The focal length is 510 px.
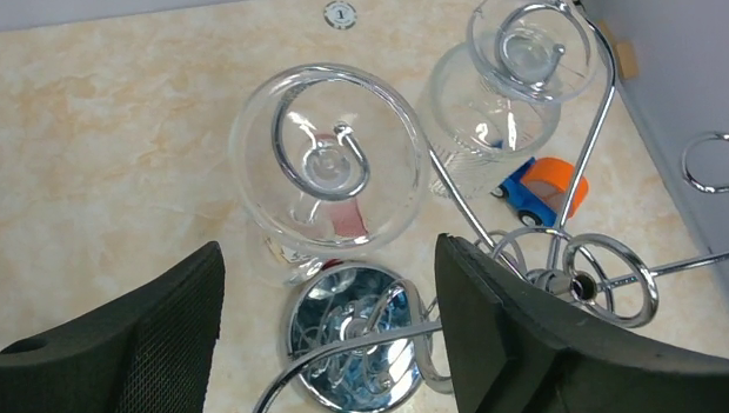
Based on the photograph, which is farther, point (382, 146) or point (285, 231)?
point (382, 146)

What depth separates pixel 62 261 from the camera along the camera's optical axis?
45.5cm

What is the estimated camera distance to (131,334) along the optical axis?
80 millimetres

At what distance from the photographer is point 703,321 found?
60.5 centimetres

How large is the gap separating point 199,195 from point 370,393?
0.827 ft

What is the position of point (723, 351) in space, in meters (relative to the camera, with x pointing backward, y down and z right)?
(-0.600, 0.163, 0.405)

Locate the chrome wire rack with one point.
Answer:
(348, 342)

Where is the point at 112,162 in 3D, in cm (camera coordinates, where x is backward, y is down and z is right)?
(-49.1, -4.3, -25.2)

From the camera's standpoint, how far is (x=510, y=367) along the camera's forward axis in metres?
0.091

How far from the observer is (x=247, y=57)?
562mm

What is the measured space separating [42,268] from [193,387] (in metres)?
0.424

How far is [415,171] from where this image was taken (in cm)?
18.8

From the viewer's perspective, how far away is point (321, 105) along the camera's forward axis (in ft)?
0.597

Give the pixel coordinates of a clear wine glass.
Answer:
[328,153]

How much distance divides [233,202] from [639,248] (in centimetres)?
46.9

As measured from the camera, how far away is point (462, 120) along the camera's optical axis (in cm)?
24.9

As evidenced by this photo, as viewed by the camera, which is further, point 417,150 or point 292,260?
point 292,260

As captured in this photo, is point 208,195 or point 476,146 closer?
point 476,146

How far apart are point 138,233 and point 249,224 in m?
0.107
